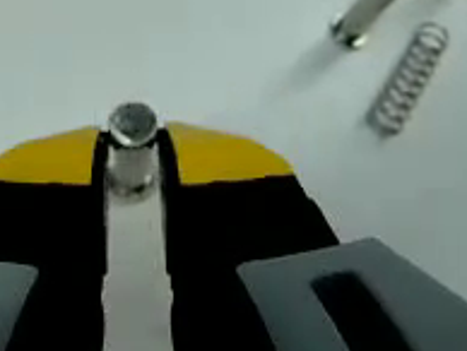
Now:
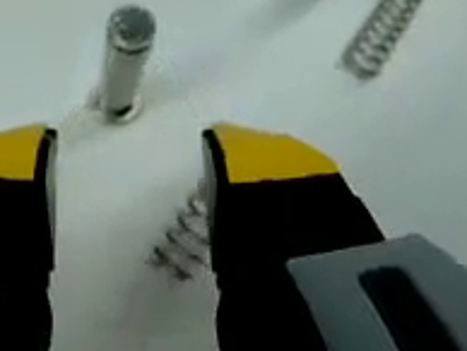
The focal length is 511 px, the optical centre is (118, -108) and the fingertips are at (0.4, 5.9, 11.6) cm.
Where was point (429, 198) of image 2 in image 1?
[448, 245]
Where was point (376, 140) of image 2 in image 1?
[401, 195]
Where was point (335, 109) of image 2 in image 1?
[359, 167]
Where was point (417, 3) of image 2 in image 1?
[438, 56]
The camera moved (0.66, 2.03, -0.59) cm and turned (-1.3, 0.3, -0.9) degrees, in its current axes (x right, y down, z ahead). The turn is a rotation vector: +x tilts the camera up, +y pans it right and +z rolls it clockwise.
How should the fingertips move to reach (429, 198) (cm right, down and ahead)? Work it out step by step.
In image 1: (448, 245)
Lens distortion: too large to triangulate
Estimated depth ≈ 13.5 cm
Right of the camera ≈ 11.3 cm
Down from the camera ≈ 11.1 cm
From the fingertips = (right, down, depth) - fingertips = (11.3, 11.1, 13.5) - (0.4, 5.9, 11.6) = (10.9, 5.2, 1.9) cm
Between the fingers? no
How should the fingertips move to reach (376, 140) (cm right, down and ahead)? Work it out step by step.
In image 1: (401, 195)
Lens distortion: too large to triangulate
Estimated depth ≈ 15.2 cm
Right of the camera ≈ 9.3 cm
Down from the camera ≈ 9.0 cm
From the fingertips = (right, down, depth) - fingertips = (9.3, 9.0, 15.2) - (0.4, 5.9, 11.6) = (8.9, 3.1, 3.6) cm
Between the fingers? no
